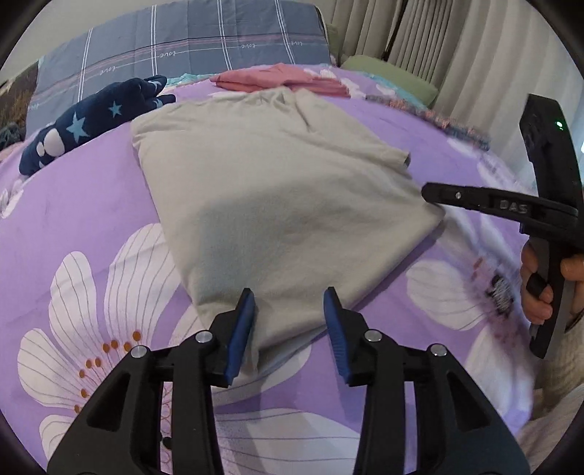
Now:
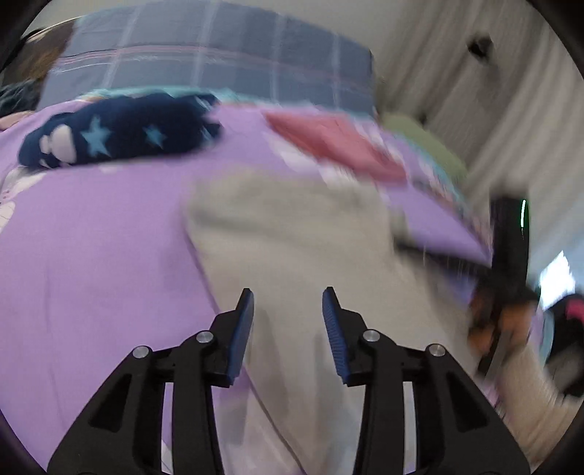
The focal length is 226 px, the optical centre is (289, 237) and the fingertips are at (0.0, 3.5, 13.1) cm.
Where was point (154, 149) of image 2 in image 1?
[117, 118]
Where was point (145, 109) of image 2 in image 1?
[106, 95]
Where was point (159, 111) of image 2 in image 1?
[114, 92]
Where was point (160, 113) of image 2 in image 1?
[115, 93]
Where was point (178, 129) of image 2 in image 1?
[132, 101]
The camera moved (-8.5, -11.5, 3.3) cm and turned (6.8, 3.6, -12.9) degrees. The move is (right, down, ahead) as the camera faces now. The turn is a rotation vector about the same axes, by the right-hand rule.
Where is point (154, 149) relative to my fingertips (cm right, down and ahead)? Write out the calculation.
Same point in image 1: (117, 118)
Lens distortion: too large to triangulate
Estimated depth ≈ 21.6 cm
Right of the camera ≈ -15.8 cm
Down from the camera ≈ -10.4 cm
Offset = (right, down, depth) − fingertips = (-15.8, -10.4, 21.6) − (0.0, 3.5, 13.1) = (-15.8, -13.9, 8.5) cm
Between the fingers? no
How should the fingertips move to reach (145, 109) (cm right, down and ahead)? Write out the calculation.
Same point in image 1: (106, 95)
Lens distortion: too large to triangulate
Estimated depth ≈ 19.4 cm
Right of the camera ≈ -17.1 cm
Down from the camera ≈ -15.2 cm
Offset = (right, down, depth) − fingertips = (-17.1, -15.2, 19.4) − (0.0, 3.5, 13.1) = (-17.1, -18.7, 6.3) cm
Between the fingers? no
